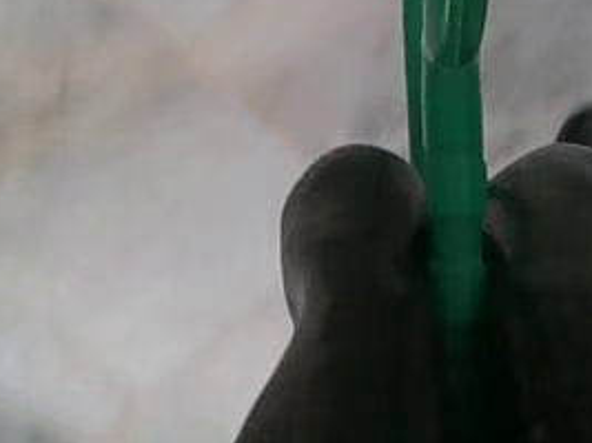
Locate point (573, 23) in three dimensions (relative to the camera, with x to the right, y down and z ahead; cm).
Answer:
(17.8, -12.7, 55.5)

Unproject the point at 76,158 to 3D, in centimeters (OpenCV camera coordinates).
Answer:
(-15.4, -4.5, 65.0)

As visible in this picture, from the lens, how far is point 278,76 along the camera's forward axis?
608 millimetres

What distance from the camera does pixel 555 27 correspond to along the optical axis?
55.8 cm

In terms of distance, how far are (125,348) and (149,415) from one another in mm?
52

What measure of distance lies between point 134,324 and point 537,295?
1.997 ft

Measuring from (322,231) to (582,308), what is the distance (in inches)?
0.98

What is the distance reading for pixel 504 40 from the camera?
1.855 ft

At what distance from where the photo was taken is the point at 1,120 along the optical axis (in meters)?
0.653

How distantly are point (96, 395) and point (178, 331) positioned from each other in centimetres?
8.2

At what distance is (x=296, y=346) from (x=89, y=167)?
0.598 meters

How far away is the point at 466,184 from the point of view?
0.272ft

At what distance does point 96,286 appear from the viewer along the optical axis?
66.4cm

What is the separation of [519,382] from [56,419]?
2.174 ft

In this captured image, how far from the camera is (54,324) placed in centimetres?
67.4

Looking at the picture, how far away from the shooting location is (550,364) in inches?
2.61

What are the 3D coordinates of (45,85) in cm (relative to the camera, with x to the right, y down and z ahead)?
(-17.4, -9.6, 64.3)

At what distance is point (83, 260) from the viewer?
2.174ft
